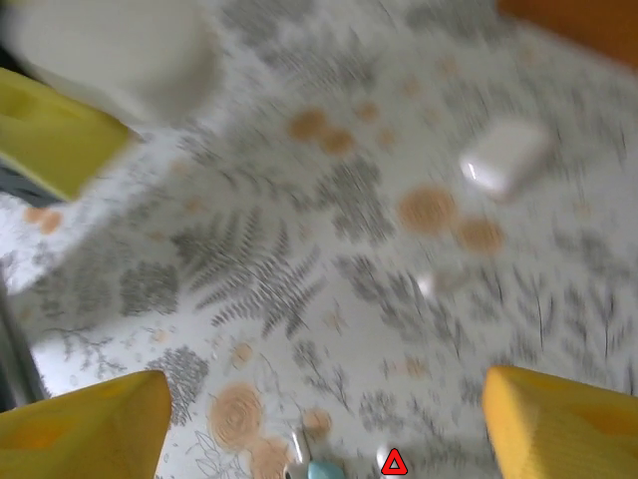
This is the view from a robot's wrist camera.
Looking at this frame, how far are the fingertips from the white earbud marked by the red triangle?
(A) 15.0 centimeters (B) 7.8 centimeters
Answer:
A
